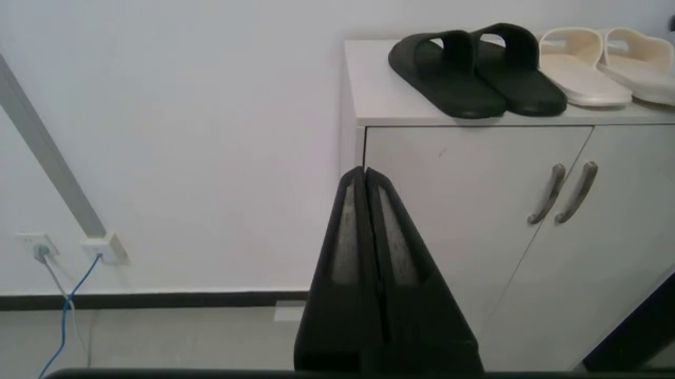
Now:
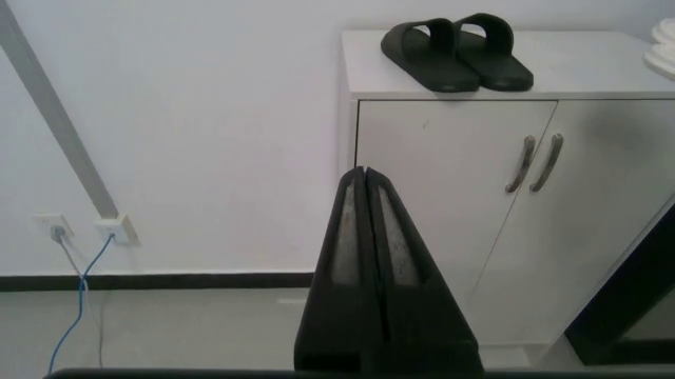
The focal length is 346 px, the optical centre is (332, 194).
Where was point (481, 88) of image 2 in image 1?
[506, 113]
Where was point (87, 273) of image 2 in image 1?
[74, 292]
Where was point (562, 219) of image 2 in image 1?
[588, 250]
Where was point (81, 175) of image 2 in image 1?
[64, 193]
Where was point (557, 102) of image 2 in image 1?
[592, 128]
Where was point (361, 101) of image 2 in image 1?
[368, 127]
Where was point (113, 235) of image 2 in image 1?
[100, 255]
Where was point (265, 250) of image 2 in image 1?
[262, 268]
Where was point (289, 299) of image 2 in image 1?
[286, 316]
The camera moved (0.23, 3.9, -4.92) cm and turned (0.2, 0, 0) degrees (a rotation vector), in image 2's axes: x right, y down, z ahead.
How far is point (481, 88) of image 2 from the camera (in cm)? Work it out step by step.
In image 1: (506, 113)
Lens distortion: small
With the camera's turn undone = (506, 113) rotated by (-0.2, 0, 0) degrees = (506, 114)
Parallax in y = 114 - 88 = 26 px
Pixels from centre = 114 - 194 = -80 px
Depth = (focal length * move down - pixels from centre * move ahead) / parallax = (346 * 3.9 - (-80) * (-4.92)) / 26 = (1349.4 - 393.6) / 26 = 955.8 / 26 = 36.8 cm
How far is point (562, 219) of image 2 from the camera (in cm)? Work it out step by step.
In image 1: (588, 250)
Lens distortion: too large to triangulate
Depth ≈ 49.7 cm
